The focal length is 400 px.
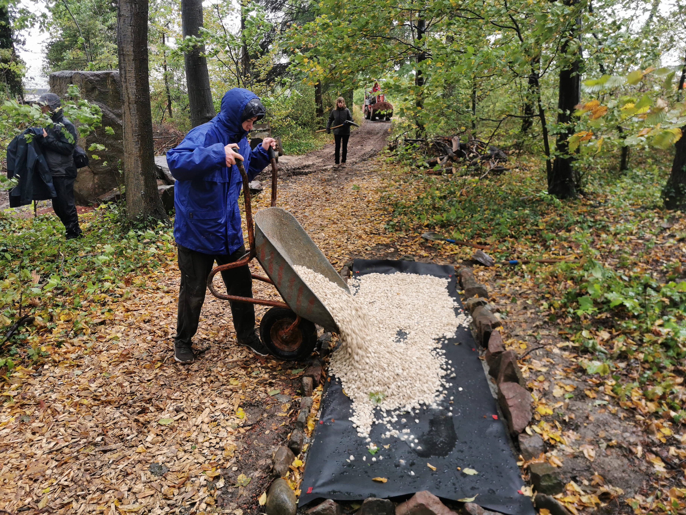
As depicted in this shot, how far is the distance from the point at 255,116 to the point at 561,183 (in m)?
5.61

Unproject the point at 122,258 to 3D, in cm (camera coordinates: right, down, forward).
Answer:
(-268, 1, 488)

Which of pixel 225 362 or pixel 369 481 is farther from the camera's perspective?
pixel 225 362

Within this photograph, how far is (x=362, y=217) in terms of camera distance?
7023mm

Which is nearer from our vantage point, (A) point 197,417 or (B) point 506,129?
(A) point 197,417

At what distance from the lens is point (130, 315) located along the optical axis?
390 cm

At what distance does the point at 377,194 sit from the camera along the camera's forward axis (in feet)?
26.8

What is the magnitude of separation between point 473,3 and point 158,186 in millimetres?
5087

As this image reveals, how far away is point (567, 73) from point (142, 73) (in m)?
6.19

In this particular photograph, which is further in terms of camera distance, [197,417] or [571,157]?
[571,157]

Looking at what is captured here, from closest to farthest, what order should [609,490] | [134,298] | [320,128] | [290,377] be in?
[609,490]
[290,377]
[134,298]
[320,128]

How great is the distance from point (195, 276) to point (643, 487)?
10.1 ft

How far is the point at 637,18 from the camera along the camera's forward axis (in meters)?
6.79

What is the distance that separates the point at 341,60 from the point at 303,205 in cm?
277

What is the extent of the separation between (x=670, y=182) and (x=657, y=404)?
14.4ft

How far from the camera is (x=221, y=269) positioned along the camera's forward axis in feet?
9.69

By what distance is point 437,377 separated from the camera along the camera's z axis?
3100mm

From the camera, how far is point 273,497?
2072 mm

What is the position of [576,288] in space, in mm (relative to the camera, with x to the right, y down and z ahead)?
(2235, 299, 3832)

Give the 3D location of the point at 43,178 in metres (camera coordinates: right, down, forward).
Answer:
(-3.72, -0.97, 4.96)

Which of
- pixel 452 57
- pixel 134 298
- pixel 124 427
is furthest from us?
pixel 452 57

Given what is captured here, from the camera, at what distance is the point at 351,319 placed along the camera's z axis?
3135mm

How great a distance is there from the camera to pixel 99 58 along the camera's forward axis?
624 inches
